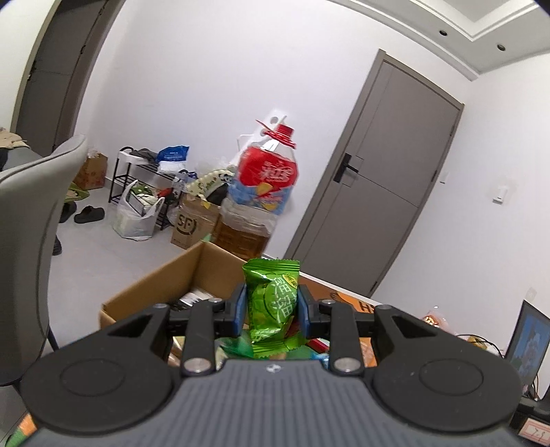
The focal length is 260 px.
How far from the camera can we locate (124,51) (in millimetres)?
1689

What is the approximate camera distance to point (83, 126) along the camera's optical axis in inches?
74.87

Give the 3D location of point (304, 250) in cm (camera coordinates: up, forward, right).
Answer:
(-17.3, 206.9, 25.6)

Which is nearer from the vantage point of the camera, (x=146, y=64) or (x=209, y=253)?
(x=209, y=253)

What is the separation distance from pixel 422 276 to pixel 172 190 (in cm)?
193.9

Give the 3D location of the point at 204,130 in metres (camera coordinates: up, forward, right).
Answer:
(0.781, 1.872, -0.542)

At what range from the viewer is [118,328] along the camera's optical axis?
74mm

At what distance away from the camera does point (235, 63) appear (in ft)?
5.520

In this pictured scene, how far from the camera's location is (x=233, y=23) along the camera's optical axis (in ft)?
5.139

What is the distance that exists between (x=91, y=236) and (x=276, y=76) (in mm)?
1768

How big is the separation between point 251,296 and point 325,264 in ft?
6.603

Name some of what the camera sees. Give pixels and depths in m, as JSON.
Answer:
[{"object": "open brown cardboard box", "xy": [151, 285], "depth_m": 0.236}, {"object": "crinkly green foil snack packet", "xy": [271, 303], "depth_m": 0.133}]

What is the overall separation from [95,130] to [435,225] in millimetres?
3110

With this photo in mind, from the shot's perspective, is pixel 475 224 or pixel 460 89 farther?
pixel 460 89

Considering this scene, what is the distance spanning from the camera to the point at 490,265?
92.3cm

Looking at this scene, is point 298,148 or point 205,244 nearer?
point 205,244

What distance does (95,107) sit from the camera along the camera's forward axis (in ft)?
6.177

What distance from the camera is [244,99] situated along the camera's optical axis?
1.767 m
